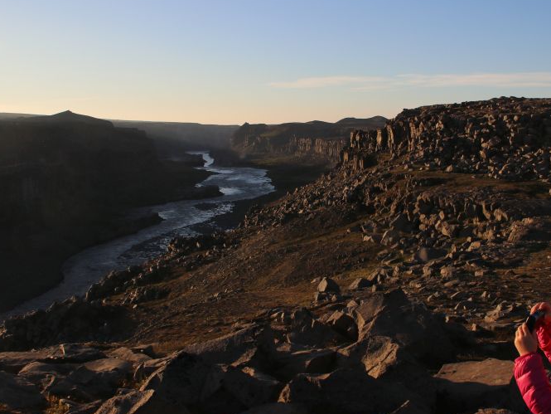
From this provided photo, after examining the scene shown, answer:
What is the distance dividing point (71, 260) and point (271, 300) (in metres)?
35.6

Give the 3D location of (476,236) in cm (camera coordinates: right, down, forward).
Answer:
(898, 130, 2514)

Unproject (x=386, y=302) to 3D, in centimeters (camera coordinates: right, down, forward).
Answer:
(228, 195, 1172)

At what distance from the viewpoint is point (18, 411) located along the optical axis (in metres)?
9.83

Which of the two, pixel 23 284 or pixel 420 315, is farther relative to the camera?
pixel 23 284

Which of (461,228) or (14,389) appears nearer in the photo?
(14,389)

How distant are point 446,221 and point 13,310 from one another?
30.0m

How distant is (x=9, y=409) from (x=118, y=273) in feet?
98.1

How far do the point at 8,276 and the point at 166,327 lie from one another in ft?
93.0

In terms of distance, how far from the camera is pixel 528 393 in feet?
12.8

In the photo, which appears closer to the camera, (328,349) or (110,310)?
(328,349)

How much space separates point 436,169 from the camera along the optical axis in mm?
36040

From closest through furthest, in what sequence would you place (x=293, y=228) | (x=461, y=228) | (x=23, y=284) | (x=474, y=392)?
(x=474, y=392) → (x=461, y=228) → (x=293, y=228) → (x=23, y=284)

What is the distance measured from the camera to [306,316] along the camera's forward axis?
1328 centimetres

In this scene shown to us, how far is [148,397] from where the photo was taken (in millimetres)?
7631

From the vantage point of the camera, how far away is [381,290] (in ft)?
61.9

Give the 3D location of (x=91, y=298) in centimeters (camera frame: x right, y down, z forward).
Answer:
(-1133, 562, 3669)

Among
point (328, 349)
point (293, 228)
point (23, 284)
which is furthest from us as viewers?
point (23, 284)

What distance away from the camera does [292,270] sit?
29.9m

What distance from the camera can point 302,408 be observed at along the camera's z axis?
25.2 feet

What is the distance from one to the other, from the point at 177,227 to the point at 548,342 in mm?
62928

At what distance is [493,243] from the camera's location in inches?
874

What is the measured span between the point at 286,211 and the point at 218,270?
11.1 m
